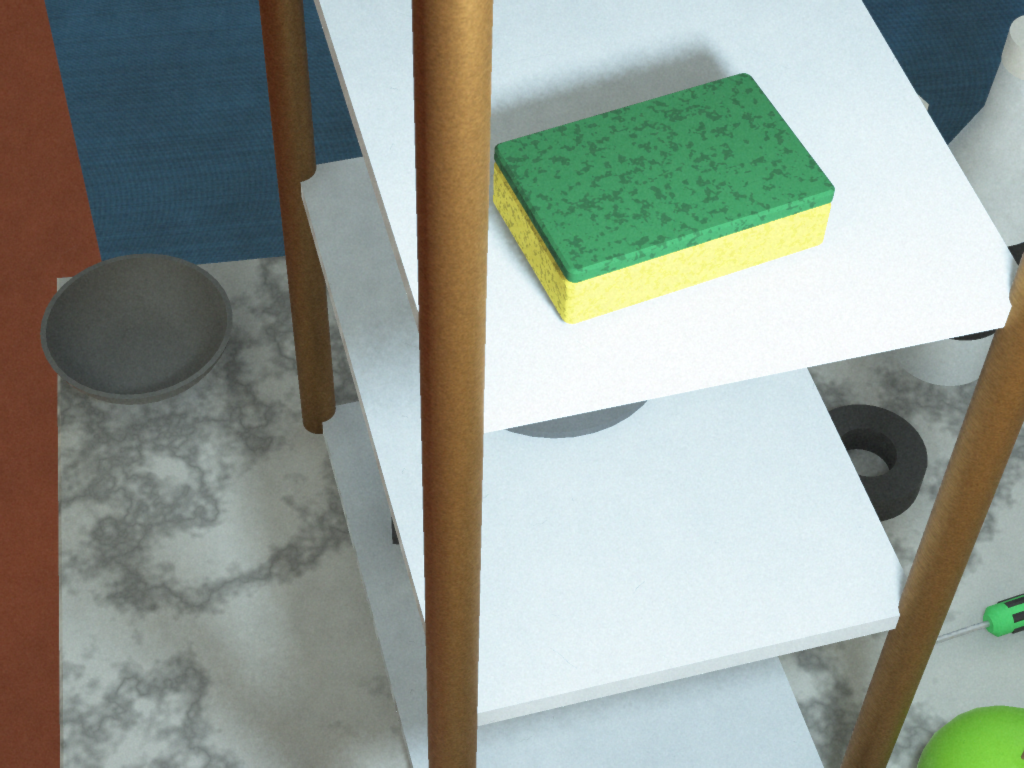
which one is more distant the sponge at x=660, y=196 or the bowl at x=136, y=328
It would be the bowl.
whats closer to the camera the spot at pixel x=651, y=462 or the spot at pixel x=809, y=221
The closer one is the spot at pixel x=809, y=221.
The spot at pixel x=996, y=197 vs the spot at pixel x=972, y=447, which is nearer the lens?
The spot at pixel x=972, y=447 sits closer.
